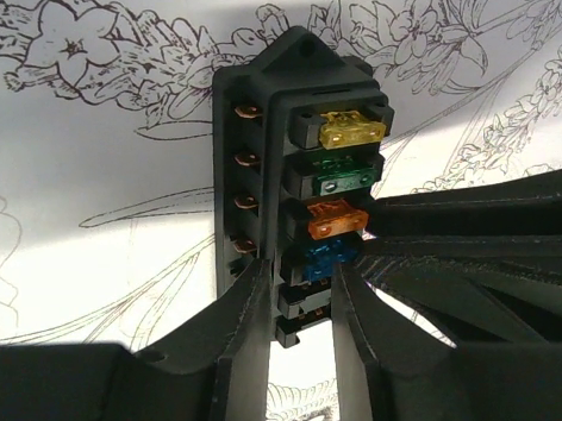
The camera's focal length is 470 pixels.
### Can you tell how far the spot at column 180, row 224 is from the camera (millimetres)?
155

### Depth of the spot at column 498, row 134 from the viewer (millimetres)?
218

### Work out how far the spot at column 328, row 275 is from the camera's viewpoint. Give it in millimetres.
149

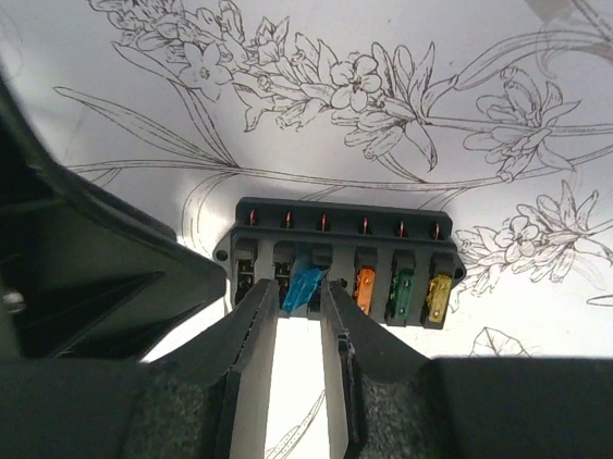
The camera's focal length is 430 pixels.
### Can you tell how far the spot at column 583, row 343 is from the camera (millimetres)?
211

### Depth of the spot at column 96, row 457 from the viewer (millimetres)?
31

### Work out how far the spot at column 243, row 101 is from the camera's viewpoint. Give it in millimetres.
179

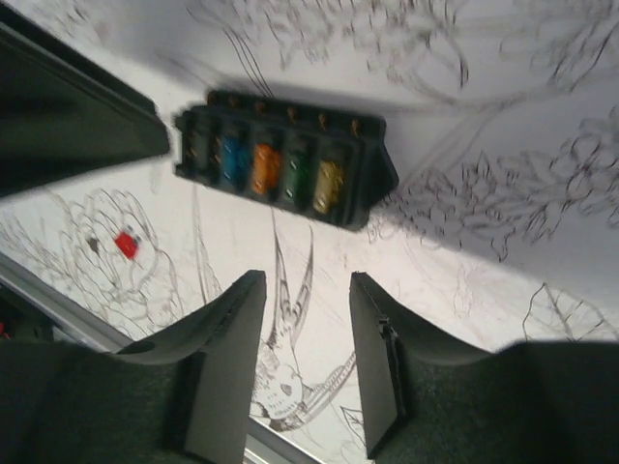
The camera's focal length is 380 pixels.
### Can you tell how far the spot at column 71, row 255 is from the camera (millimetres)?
319

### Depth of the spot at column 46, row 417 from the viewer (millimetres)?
32

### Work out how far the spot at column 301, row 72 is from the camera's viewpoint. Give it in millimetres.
173

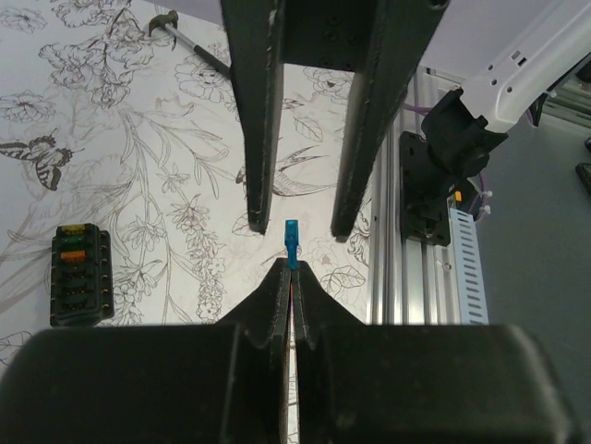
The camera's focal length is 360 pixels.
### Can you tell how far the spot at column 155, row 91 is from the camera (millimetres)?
510

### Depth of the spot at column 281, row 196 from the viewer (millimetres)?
472

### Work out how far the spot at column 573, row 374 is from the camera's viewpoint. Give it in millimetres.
442

